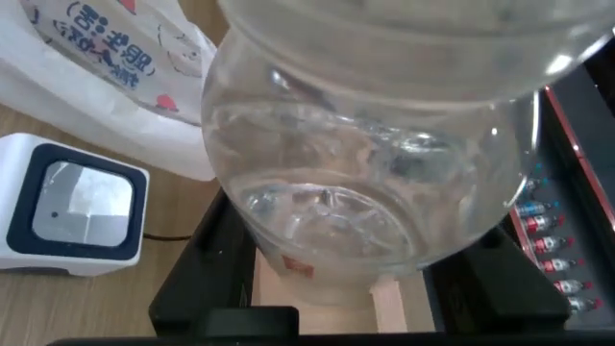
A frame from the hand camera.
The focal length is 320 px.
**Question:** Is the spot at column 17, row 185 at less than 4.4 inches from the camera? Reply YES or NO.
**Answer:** NO

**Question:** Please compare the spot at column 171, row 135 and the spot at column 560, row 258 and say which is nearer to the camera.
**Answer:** the spot at column 171, row 135

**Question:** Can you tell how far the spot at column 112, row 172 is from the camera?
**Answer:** 11.9 inches

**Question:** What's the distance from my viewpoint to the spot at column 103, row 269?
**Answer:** 11.7 inches

